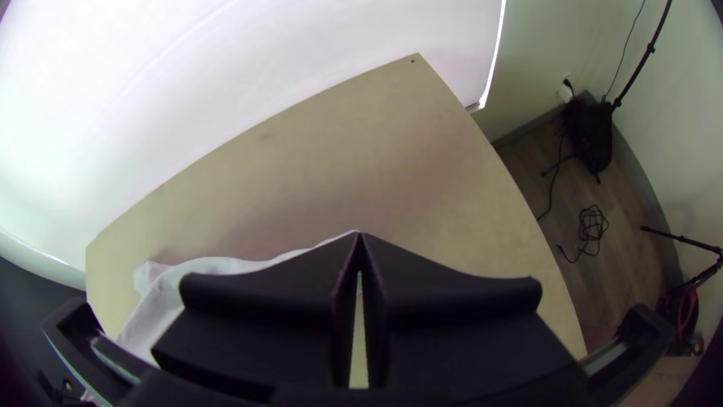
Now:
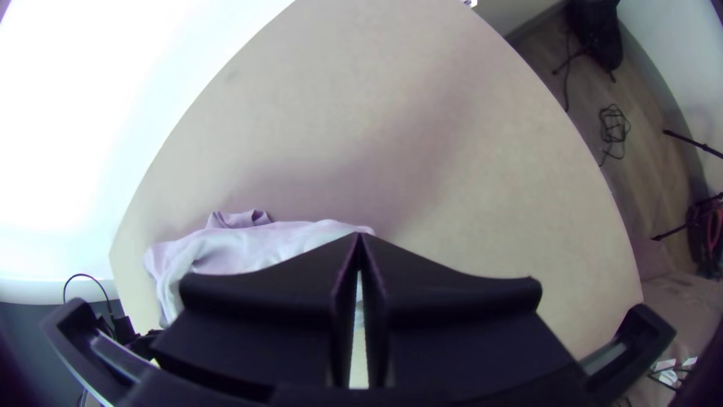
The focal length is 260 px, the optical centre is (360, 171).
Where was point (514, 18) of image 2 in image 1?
[514, 121]
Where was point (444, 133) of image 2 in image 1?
[443, 236]
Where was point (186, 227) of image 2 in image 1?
[188, 260]
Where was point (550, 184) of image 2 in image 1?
hidden
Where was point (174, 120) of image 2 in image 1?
[196, 155]
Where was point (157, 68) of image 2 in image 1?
[196, 104]
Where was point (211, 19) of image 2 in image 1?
[259, 78]
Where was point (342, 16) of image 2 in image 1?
[376, 116]
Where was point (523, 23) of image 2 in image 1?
[521, 126]
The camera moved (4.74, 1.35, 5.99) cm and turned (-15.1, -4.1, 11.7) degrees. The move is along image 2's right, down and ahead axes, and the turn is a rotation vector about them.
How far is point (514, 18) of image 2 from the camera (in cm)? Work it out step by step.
Same point in image 1: (514, 121)
Lens distortion: too large to triangulate
Depth by eye ≈ 79.4 cm
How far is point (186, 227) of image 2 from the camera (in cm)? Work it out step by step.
Same point in image 1: (188, 260)
Lens distortion: too large to triangulate
Depth by eye ≈ 36.1 cm
